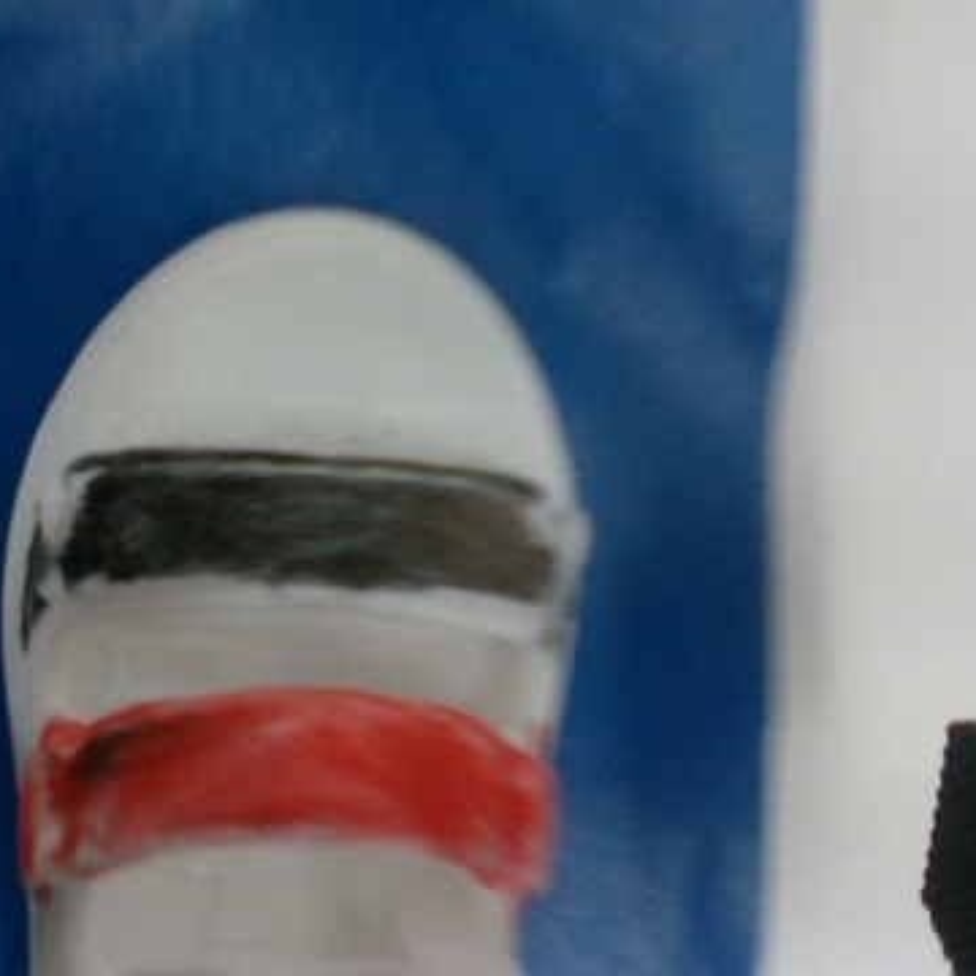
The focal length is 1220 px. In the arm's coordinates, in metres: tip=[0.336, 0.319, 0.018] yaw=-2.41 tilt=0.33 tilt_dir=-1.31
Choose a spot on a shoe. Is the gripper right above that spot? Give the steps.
Shoe: at (294, 652)
Going straight down, the gripper lands at: (459, 824)
Gap right in the picture ≈ -0.016 m
Gap up in the picture ≈ 0.016 m
Picture right, in the arm's axes = (cos(yaw), sin(yaw)) = (cos(-2.41), sin(-2.41)) = (-0.744, -0.668)
Picture up, in the arm's axes = (-sin(yaw), cos(yaw)) = (0.668, -0.744)
Move = gap right × picture right + gap up × picture up = -0.016 × (-0.744, -0.668) + 0.016 × (0.668, -0.744) = (0.023, -0.001) m
Target = tip + move = (0.336, 0.319) + (0.023, -0.001) = (0.359, 0.318) m
Distance to move = √(0.023² + (-0.001)²) = 0.023 m
Lined up (within 0.02 m)? 0.023 ≥ 0.02, so no
